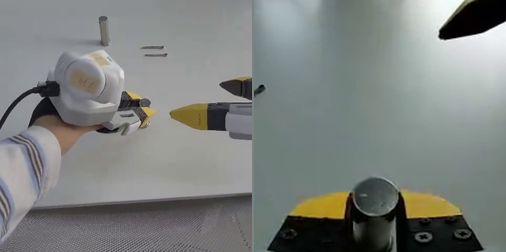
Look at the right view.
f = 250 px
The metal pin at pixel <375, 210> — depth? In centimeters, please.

10.0 centimeters

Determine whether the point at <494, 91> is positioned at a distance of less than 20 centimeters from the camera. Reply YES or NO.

NO

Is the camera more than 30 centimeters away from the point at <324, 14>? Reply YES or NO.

YES

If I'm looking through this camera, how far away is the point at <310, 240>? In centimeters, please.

7.6 centimeters

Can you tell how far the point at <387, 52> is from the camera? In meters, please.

0.324 meters

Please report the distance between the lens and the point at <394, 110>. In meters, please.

0.245 meters

